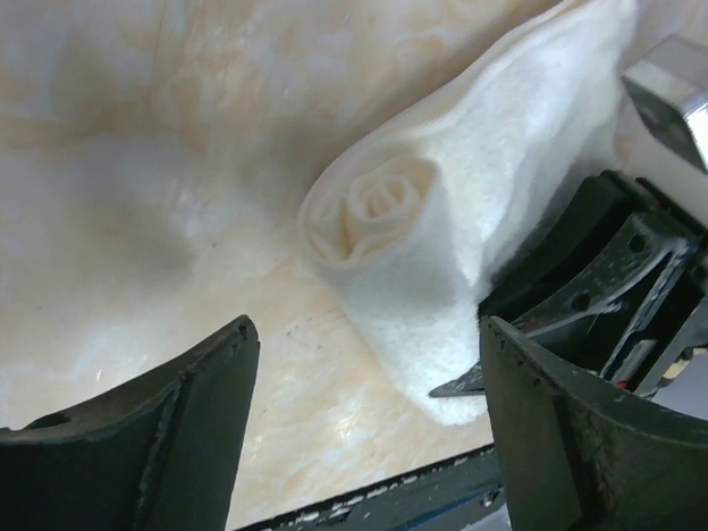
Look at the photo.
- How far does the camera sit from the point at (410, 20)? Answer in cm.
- around 16.0 centimetres
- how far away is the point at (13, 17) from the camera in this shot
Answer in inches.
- around 4.1 inches
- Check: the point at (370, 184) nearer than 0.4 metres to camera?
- yes
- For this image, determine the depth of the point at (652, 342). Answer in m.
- around 0.210 metres
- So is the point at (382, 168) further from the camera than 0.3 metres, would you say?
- no
